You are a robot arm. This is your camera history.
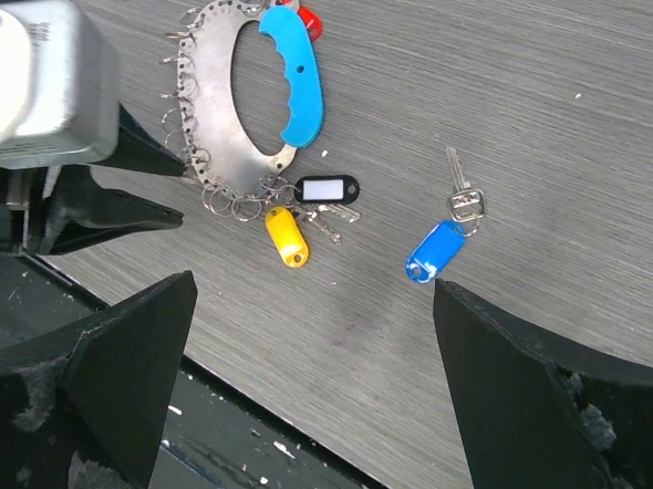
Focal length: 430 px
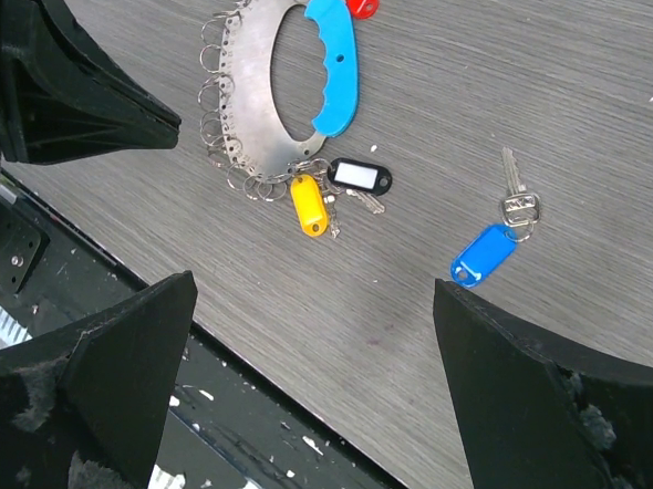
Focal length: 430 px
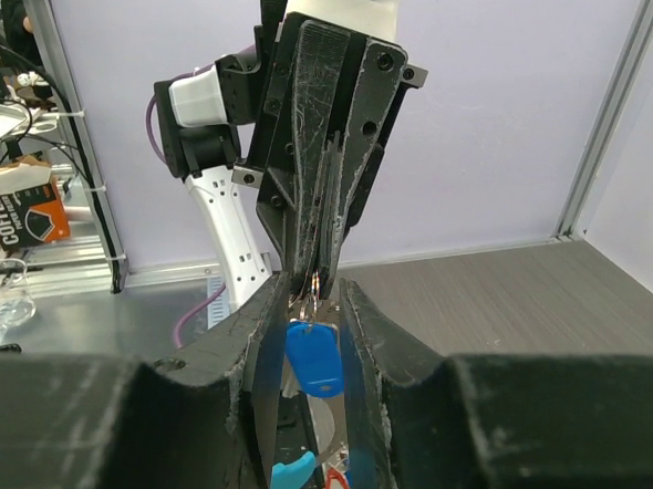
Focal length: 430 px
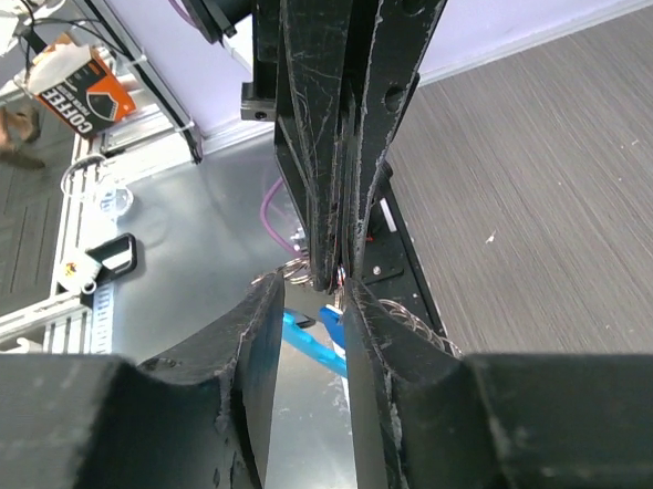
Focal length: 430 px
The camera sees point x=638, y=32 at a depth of 68.4 cm.
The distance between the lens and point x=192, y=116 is 77.9 cm.
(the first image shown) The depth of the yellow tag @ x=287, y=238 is 31.8 cm.
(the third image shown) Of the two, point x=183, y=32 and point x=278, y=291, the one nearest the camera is point x=278, y=291.
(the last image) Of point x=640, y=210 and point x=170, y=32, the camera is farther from point x=170, y=32.
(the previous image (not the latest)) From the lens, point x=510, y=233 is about 104.8 cm away.
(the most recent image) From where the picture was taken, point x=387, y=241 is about 61.4 cm away.
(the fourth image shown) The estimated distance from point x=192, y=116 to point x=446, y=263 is 51.9 cm.
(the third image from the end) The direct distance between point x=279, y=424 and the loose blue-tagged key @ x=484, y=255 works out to 19.1 cm.
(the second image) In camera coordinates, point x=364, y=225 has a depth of 31.4 cm.
